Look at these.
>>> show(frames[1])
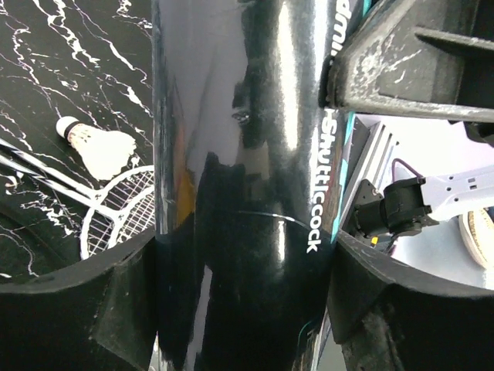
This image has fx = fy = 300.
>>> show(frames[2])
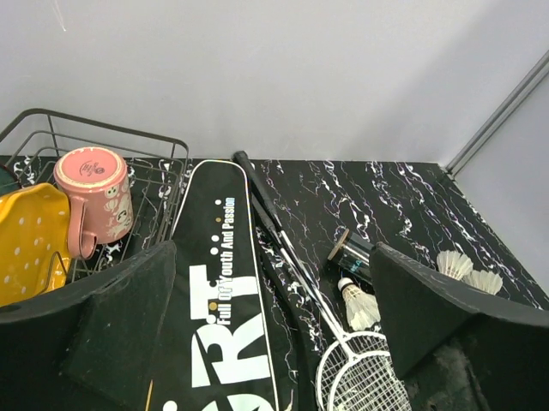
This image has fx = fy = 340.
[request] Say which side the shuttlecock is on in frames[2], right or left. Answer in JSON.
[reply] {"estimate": "right"}
